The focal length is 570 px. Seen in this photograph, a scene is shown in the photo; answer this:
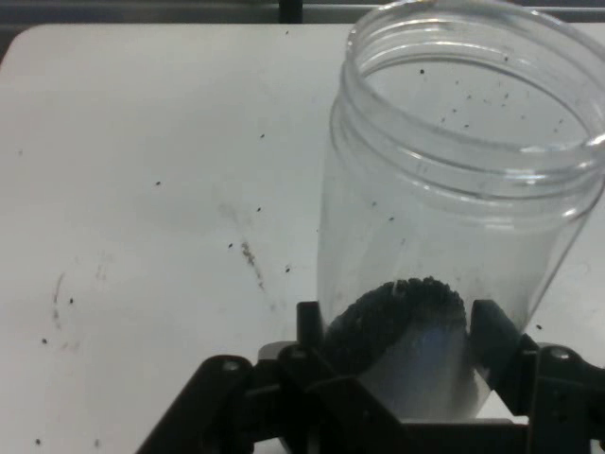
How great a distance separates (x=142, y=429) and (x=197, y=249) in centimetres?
11.8

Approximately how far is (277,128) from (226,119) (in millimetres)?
42

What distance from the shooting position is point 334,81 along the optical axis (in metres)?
0.488

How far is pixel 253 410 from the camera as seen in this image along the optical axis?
134 millimetres

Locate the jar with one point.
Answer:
(453,189)

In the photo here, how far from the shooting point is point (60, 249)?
1.214ft

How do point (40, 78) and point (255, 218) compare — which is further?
point (40, 78)

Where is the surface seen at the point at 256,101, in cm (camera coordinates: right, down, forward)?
(-3.8, -10.3, 47.0)

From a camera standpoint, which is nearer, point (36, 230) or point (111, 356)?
point (111, 356)

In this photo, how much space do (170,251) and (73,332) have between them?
2.97 inches

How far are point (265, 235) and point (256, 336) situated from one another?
7.6 centimetres

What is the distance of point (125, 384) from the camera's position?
31.1 centimetres

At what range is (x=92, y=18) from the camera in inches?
26.78

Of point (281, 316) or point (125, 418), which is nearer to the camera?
point (125, 418)

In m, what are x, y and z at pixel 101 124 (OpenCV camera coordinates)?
(-0.157, -0.080, 0.449)

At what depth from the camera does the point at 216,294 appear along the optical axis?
349 millimetres

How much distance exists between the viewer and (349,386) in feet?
0.384

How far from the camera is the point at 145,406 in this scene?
0.995 feet
